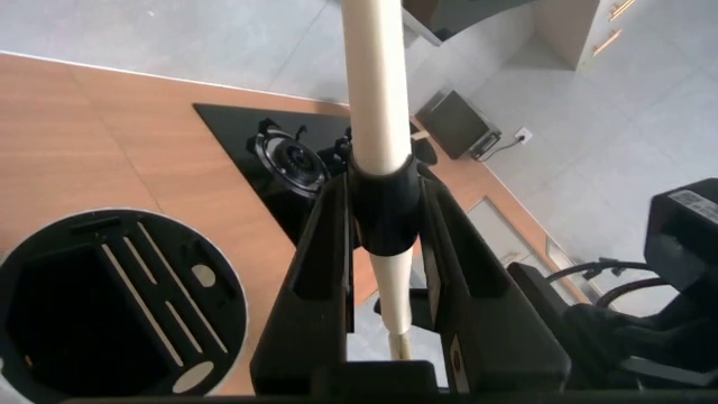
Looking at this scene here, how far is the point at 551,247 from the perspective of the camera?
1.896 m

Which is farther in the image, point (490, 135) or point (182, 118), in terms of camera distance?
point (490, 135)

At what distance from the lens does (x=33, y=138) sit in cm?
44.0

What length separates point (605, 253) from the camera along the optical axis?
191.3 cm

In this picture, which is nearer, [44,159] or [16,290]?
[16,290]

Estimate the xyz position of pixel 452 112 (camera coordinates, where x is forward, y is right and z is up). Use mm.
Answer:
(1788, 467, 465)

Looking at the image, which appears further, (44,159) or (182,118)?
(182,118)

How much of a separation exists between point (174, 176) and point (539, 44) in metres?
2.008

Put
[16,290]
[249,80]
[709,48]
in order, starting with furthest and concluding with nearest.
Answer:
1. [709,48]
2. [249,80]
3. [16,290]

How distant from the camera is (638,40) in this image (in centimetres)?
173.0

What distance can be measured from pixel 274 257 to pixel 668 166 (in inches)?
80.67

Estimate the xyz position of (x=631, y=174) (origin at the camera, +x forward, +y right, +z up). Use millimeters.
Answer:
(1827, 1389, 167)

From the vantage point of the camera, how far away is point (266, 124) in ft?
2.589

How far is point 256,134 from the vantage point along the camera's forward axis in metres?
0.788

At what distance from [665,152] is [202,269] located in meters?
2.229

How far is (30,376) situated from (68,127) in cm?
44.3

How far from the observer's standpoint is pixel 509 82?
199.5cm

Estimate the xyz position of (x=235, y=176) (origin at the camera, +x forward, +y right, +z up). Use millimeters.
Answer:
(653, -220, 55)

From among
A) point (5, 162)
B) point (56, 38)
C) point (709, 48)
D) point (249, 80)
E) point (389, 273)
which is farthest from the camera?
point (709, 48)

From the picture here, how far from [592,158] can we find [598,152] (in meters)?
0.041

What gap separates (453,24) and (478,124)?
76.9cm

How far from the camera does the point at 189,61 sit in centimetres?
75.3

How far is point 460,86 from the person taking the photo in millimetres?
1889
